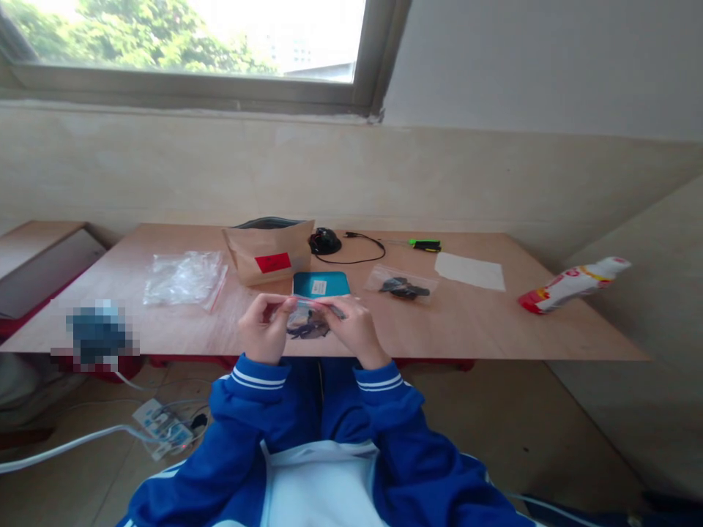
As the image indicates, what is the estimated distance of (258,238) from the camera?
0.401 meters

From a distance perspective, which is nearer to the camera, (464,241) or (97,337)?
(97,337)

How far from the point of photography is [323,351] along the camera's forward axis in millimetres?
450

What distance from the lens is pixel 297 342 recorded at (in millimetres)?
444

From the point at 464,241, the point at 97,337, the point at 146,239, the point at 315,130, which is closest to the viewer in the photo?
the point at 97,337

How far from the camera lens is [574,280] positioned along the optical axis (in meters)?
0.505

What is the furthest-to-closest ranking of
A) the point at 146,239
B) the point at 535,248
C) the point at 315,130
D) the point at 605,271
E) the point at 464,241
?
the point at 535,248 > the point at 464,241 > the point at 146,239 > the point at 315,130 > the point at 605,271

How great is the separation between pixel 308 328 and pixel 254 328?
0.436 feet

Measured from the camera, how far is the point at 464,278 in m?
0.662

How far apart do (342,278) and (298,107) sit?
0.508m

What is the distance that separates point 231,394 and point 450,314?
47.8 centimetres

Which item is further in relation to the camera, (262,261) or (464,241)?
(464,241)

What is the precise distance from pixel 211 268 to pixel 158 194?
1.140 ft

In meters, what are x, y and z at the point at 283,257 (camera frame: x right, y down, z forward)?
(-0.142, -0.017, 0.472)

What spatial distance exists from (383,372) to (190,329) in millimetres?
383

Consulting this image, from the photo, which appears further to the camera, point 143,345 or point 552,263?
point 552,263

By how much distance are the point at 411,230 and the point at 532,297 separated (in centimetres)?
39.7

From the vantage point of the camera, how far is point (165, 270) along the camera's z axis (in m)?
0.509

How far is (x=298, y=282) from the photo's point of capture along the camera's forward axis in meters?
0.554

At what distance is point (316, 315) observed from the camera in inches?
13.44

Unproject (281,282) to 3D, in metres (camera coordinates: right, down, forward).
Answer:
(-0.168, 0.061, 0.542)

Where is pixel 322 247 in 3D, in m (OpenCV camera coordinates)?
(-0.088, -0.064, 0.682)

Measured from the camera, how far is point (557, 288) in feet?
1.757
